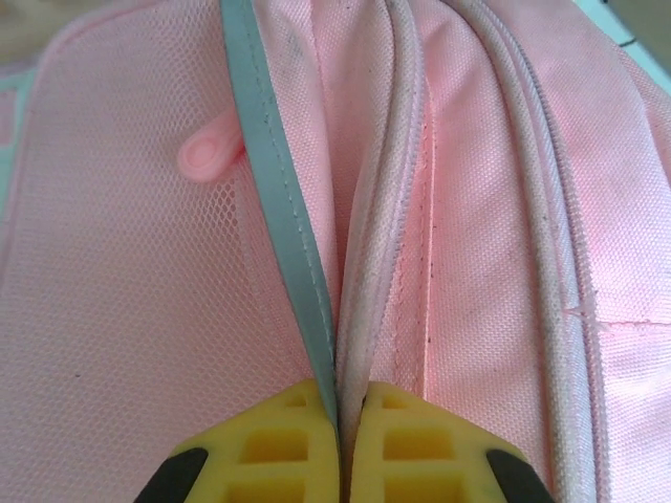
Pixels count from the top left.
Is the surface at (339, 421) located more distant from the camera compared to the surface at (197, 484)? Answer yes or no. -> yes
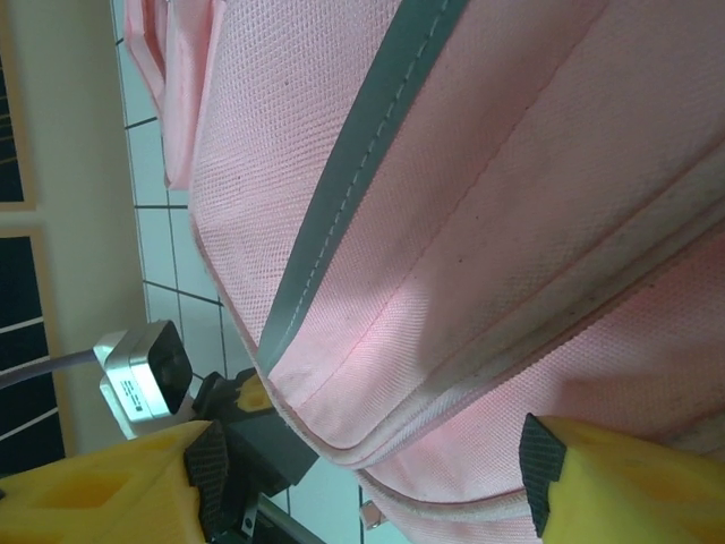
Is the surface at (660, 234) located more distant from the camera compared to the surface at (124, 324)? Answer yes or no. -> no
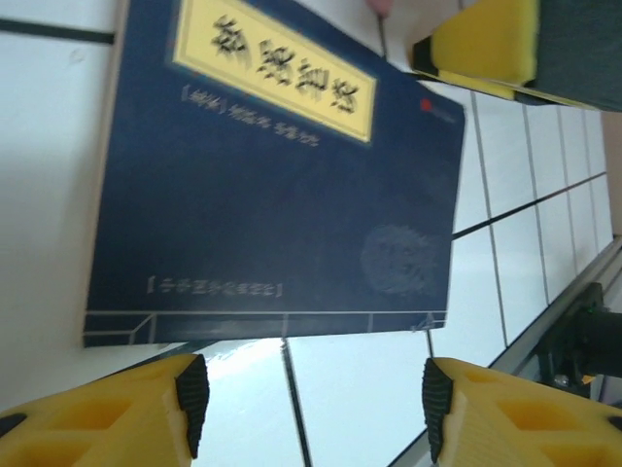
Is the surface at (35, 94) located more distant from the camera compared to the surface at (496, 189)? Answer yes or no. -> no
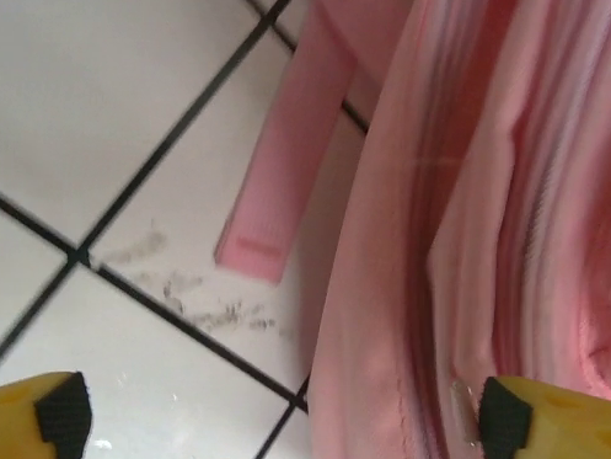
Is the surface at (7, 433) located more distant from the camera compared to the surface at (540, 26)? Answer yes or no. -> no
